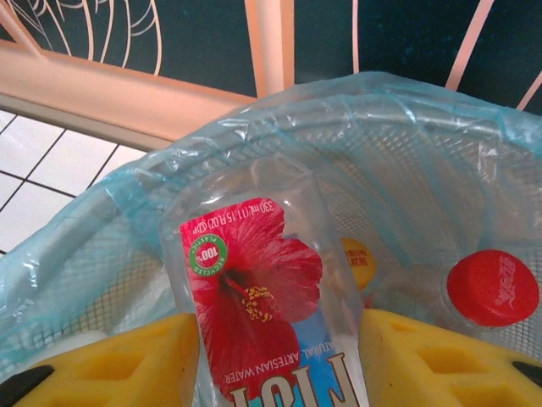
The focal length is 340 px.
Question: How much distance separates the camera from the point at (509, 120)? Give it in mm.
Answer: About 118 millimetres.

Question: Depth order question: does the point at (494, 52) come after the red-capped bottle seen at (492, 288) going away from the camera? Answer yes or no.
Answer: Yes.

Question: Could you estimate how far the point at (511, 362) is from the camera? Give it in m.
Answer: The point at (511, 362) sits about 0.062 metres away.

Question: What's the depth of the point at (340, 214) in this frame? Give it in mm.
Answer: It's 176 millimetres away.

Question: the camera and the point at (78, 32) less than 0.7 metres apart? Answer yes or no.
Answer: Yes.

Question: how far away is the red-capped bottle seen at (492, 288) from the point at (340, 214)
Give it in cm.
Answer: It comes to 7.4 centimetres.

